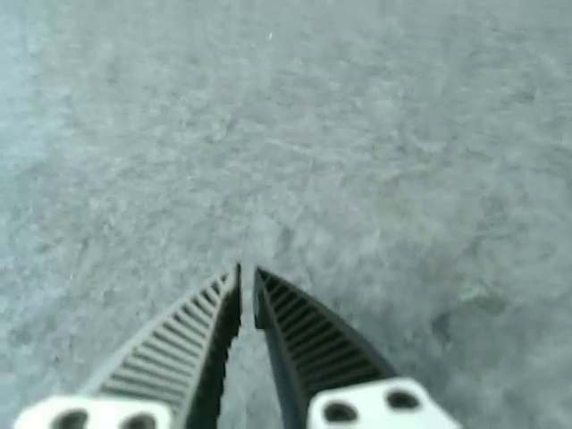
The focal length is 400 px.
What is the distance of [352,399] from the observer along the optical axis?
7.5cm

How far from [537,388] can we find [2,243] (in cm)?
28.0

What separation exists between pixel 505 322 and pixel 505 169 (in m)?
0.090

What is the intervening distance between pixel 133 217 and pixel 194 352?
0.522 ft

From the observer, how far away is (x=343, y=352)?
0.093 metres

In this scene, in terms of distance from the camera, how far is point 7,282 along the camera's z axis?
217 mm

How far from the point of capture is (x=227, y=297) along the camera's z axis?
4.50 inches

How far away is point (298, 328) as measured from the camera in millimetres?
102

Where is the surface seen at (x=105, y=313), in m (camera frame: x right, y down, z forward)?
(-0.091, 0.048, 0.205)

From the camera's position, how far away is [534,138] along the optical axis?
23.9 centimetres

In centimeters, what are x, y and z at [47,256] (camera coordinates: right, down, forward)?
(-13.1, 2.1, 22.4)

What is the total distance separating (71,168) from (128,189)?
4.8cm

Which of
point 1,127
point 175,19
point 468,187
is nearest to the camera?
point 468,187

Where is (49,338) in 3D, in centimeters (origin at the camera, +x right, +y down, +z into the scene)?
(-11.7, 5.9, 20.1)

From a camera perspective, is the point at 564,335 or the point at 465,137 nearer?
the point at 564,335

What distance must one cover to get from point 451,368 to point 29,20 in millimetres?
409

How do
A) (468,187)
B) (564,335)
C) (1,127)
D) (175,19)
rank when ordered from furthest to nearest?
(175,19), (1,127), (468,187), (564,335)

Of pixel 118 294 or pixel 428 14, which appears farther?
pixel 428 14

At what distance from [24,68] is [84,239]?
17.4 cm

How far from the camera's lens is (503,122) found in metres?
0.246

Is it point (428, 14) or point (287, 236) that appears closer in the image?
point (287, 236)

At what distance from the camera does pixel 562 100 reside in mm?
253

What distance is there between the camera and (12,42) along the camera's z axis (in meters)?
0.327
